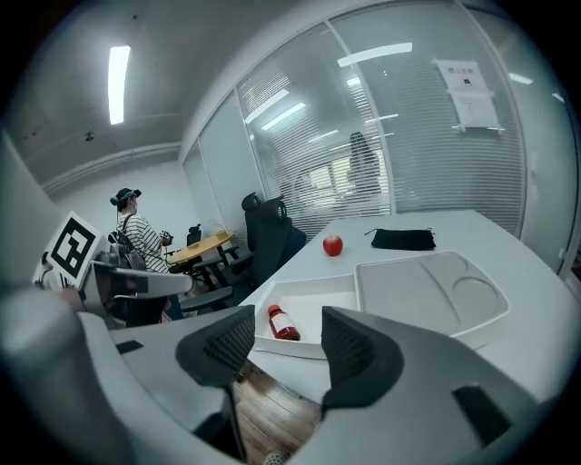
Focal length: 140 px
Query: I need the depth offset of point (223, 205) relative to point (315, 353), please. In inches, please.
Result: 63.6
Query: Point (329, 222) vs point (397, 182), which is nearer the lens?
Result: point (397, 182)
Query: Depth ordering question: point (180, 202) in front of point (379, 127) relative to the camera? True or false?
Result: False
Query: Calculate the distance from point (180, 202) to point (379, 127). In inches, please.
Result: 124.5
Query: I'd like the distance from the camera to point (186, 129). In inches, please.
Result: 64.2
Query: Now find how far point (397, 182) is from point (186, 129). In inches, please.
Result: 116.8
